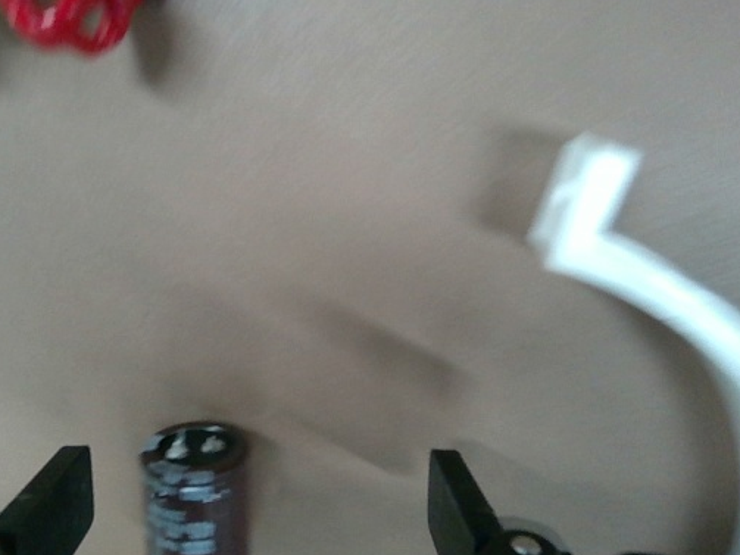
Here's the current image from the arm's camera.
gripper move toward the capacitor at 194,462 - 17 mm left, 10 mm up and 11 mm back
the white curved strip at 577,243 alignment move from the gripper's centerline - 68 mm right and 70 mm up
